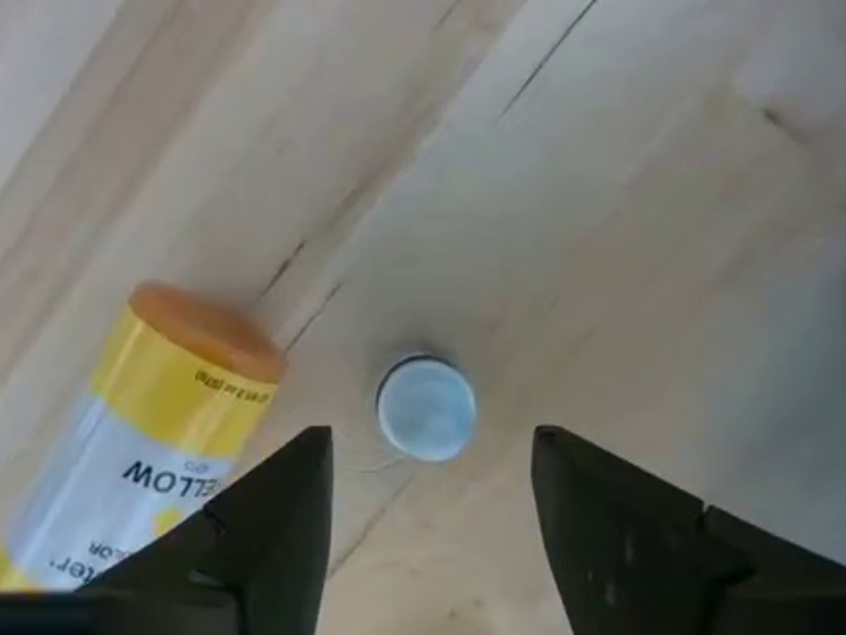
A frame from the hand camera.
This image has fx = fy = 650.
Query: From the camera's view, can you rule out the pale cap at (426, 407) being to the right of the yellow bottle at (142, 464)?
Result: No.
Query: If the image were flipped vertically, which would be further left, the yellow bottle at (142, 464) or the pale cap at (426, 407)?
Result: The yellow bottle.
